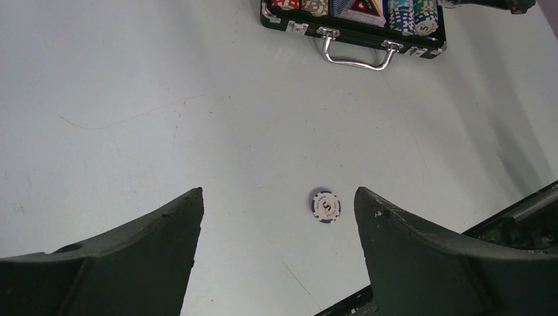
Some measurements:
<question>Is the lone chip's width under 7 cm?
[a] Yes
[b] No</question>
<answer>a</answer>
